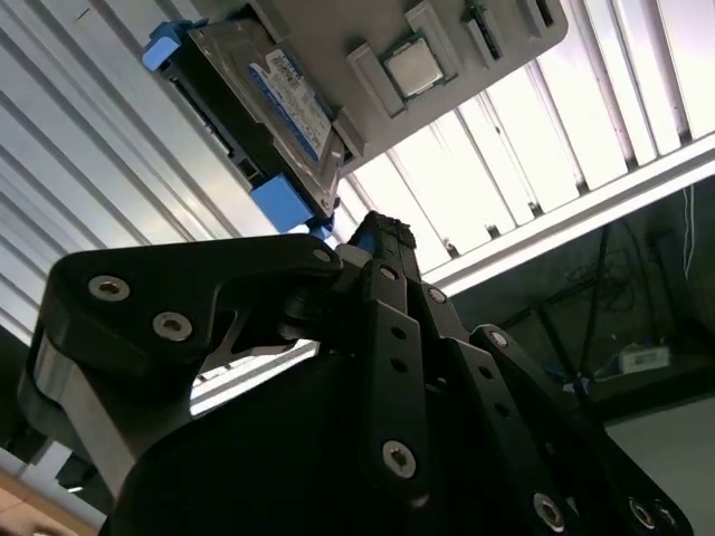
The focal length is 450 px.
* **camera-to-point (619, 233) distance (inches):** 51
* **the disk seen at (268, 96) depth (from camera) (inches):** 9
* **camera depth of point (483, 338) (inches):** 5
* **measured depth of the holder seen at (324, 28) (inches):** 12
